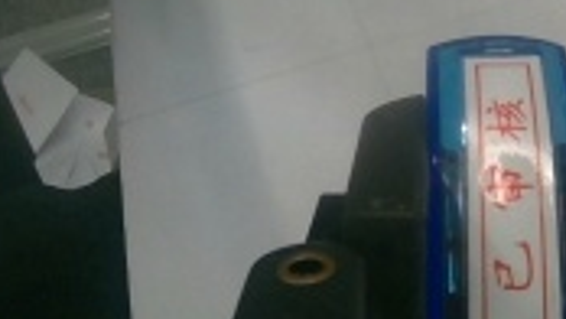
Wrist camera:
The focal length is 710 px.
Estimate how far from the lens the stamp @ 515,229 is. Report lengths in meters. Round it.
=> 0.08
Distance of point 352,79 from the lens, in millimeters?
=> 289
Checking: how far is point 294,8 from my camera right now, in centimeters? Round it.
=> 32
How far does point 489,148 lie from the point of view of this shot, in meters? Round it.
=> 0.08
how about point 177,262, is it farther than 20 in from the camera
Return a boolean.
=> False
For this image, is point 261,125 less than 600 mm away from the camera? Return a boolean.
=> True
